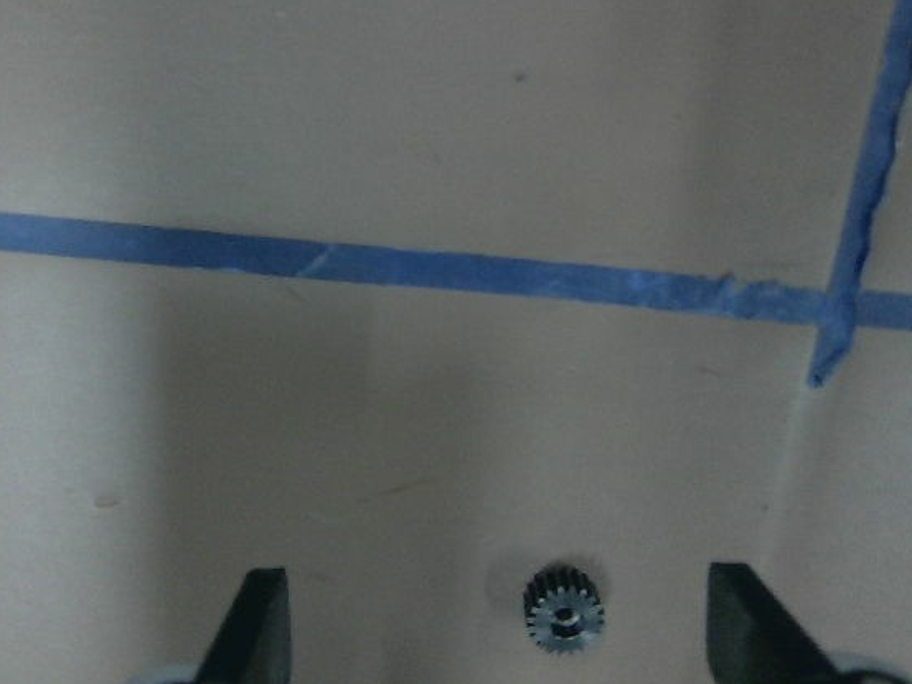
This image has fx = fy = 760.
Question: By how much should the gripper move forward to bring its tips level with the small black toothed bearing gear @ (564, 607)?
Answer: approximately 49 mm

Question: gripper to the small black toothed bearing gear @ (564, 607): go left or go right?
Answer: right

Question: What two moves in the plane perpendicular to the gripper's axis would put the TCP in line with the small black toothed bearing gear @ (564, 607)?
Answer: 23 mm right; 30 mm down

